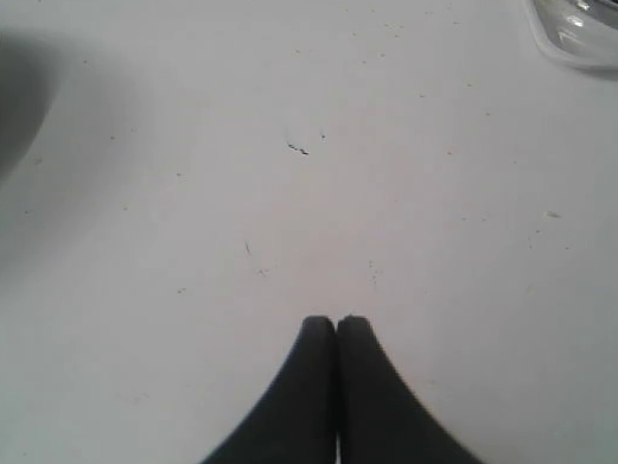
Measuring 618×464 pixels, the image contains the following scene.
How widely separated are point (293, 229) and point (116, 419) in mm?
110

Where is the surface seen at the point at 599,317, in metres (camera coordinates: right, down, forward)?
(0.120, 0.035, 0.242)

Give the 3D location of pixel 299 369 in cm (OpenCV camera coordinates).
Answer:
(-0.1, 2.2, 9.4)

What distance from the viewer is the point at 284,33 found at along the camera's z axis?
0.390 meters

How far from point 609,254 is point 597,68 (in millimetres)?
133

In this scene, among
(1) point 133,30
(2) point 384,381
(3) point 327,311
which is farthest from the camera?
(1) point 133,30

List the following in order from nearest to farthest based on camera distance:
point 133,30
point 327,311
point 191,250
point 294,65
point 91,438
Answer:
point 91,438, point 327,311, point 191,250, point 294,65, point 133,30

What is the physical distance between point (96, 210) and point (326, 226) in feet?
0.381

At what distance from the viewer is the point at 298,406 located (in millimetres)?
84

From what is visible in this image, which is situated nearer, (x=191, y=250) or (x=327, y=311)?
(x=327, y=311)

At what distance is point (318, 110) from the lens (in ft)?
1.105

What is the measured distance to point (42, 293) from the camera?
0.267 metres

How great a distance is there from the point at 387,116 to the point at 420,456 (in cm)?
27.6

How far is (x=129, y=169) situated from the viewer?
1.031ft

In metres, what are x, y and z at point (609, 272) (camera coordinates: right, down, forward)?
(0.132, 0.018, 0.255)

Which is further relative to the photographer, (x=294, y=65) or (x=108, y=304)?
(x=294, y=65)

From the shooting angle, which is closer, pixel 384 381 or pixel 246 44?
pixel 384 381

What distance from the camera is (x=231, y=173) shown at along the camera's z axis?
308 mm

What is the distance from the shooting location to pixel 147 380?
9.33 inches

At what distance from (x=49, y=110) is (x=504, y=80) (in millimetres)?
272

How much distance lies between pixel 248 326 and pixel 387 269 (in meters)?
0.066

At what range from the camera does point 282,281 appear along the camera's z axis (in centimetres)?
26.2

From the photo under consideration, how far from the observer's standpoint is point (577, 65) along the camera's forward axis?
33.9 centimetres
